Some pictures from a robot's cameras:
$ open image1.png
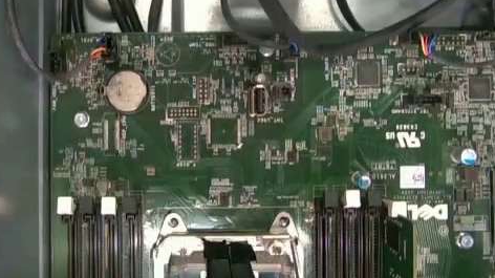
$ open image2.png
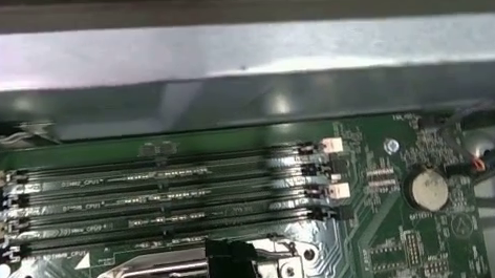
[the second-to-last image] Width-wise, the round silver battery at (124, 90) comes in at 2.1 cm.
